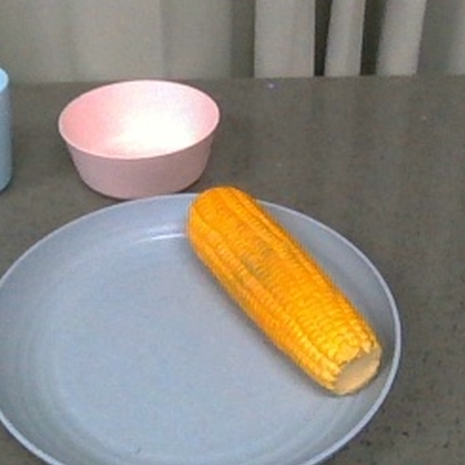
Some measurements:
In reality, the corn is 46 mm wide.
